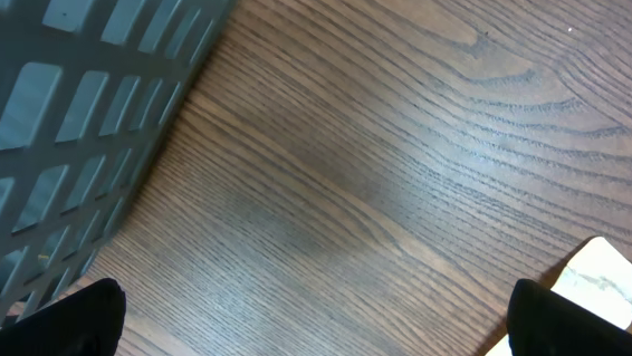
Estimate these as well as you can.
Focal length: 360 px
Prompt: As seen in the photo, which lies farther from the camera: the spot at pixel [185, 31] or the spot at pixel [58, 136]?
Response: spot at pixel [185, 31]

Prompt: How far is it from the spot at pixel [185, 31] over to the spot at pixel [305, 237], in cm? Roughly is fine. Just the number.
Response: 14

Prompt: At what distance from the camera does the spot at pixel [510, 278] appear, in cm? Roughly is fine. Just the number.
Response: 23

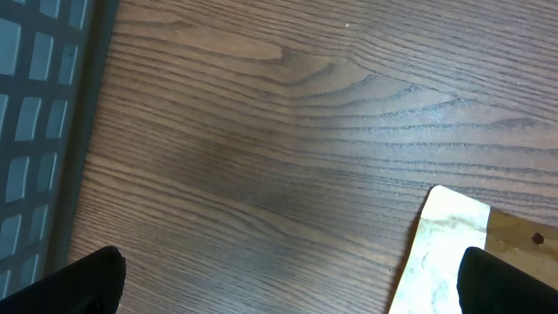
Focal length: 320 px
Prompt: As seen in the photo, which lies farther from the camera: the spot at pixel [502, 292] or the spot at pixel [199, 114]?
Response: spot at pixel [199, 114]

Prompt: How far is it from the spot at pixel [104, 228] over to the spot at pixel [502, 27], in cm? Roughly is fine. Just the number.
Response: 34

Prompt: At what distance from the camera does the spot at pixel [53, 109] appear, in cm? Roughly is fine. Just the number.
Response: 20

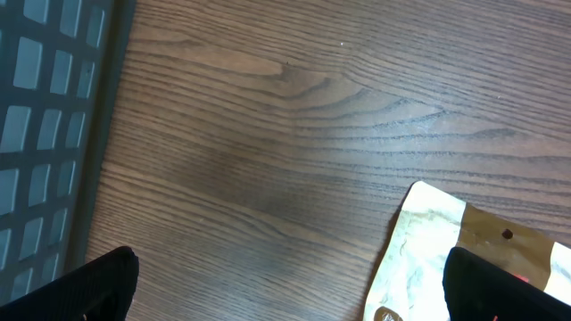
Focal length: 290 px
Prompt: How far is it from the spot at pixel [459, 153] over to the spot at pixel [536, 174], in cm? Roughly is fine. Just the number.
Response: 6

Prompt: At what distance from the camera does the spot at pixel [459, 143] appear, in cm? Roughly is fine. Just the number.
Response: 23

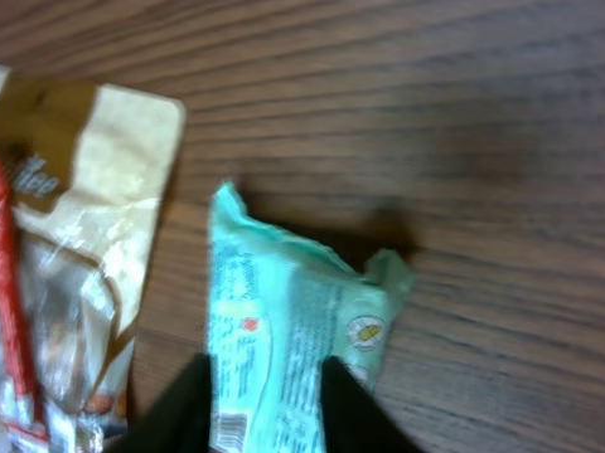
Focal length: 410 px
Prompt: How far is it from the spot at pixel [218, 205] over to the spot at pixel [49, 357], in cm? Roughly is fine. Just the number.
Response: 12

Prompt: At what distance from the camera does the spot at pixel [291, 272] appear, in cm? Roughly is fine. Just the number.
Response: 13

